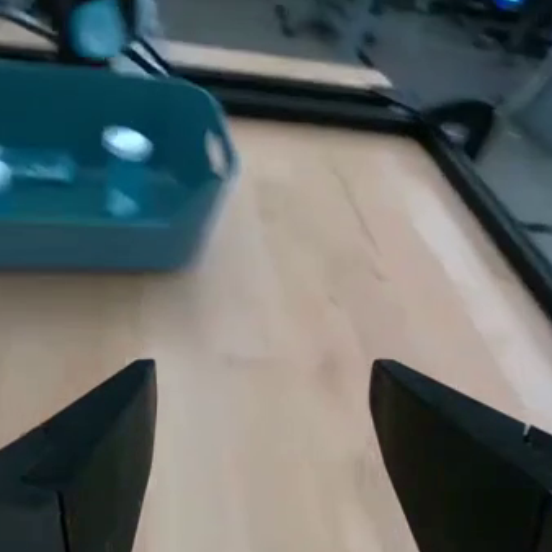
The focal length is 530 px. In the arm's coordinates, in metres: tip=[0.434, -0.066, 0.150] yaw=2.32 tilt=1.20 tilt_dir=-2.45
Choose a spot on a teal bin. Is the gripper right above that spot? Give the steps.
Teal bin: at (25, 111)
Where the gripper would land: below the picture
Gap right in the picture: about -0.135 m
Gap up in the picture: about 0.306 m
Picture right, in the arm's axes = (cos(yaw), sin(yaw)) = (cos(2.32), sin(2.32)) = (-0.681, 0.732)
Picture up, in the arm's axes = (-sin(yaw), cos(yaw)) = (-0.732, -0.681)
Move = gap right * picture right + gap up * picture up = -0.135 * (-0.681, 0.732) + 0.306 * (-0.732, -0.681) = (-0.132, -0.307) m
New position = tip + move = (0.434, -0.066) + (-0.132, -0.307) = (0.302, -0.373) m
Length of the move = sqrt((-0.132)^2 + (-0.307)^2) = 0.334 m
Lined up (within 0.02 m)? 0.334 >= 0.02, so no
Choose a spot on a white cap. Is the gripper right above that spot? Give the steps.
White cap: at (128, 144)
Where the gripper would land: below the picture
Gap right in the picture: about -0.054 m
Gap up in the picture: about 0.256 m
Picture right, in the arm's axes = (cos(yaw), sin(yaw)) = (cos(2.32), sin(2.32)) = (-0.681, 0.732)
Picture up, in the arm's axes = (-sin(yaw), cos(yaw)) = (-0.732, -0.681)
Move = gap right * picture right + gap up * picture up = -0.054 * (-0.681, 0.732) + 0.256 * (-0.732, -0.681) = (-0.151, -0.214) m
New position = tip + move = (0.434, -0.066) + (-0.151, -0.214) = (0.283, -0.280) m
Length of the move = sqrt((-0.151)^2 + (-0.214)^2) = 0.262 m
Lined up (within 0.02 m)? 0.262 >= 0.02, so no
